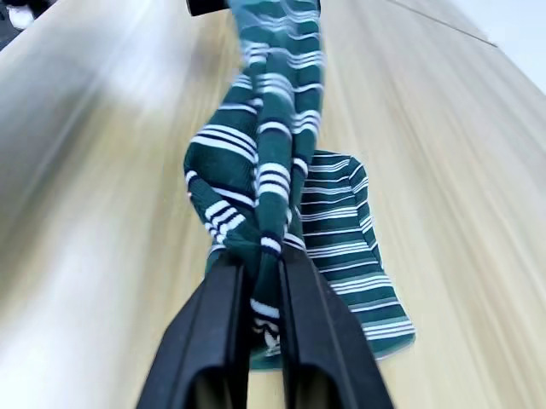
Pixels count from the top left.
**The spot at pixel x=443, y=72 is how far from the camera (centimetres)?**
49.1 centimetres

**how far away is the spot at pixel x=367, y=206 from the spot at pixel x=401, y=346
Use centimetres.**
12.3 centimetres

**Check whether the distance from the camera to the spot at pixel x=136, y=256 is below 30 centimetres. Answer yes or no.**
Yes

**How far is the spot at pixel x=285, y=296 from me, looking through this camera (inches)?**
2.6 inches

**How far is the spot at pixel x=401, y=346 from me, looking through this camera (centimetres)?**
19.7 centimetres

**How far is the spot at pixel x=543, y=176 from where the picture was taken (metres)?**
0.386 metres

